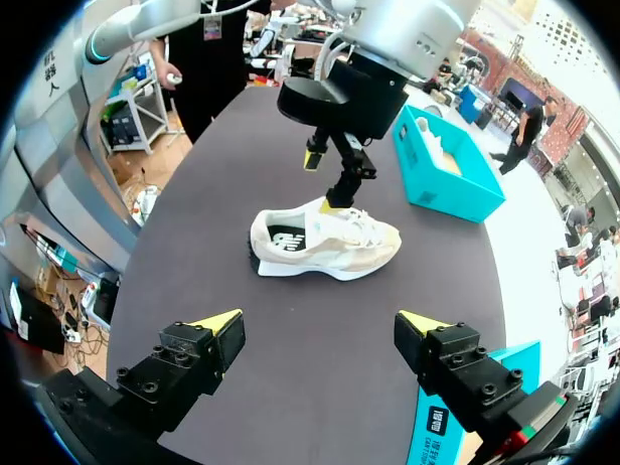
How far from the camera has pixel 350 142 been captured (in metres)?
0.190

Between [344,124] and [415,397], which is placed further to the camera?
[415,397]

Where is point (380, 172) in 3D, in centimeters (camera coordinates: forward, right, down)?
(56.9, 20.2, -17.3)

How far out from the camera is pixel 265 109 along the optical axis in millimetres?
683

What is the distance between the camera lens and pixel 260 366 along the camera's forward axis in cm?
29.5

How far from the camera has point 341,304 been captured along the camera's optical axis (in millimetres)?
369

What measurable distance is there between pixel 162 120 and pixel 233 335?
2.440 m

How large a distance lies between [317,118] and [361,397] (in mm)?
414

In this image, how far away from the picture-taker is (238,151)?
543 mm

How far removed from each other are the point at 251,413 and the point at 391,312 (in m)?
0.321

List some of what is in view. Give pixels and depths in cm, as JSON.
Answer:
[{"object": "shoe", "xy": [325, 243], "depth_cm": 31.6}]

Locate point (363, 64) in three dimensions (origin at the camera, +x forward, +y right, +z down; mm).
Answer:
(140, 45, -150)

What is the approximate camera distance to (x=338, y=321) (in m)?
0.352

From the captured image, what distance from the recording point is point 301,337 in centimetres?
33.0

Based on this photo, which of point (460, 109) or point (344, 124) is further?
point (460, 109)

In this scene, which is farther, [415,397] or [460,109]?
[460,109]

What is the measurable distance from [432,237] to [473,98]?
4898 mm

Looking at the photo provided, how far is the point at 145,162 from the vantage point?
1484 mm
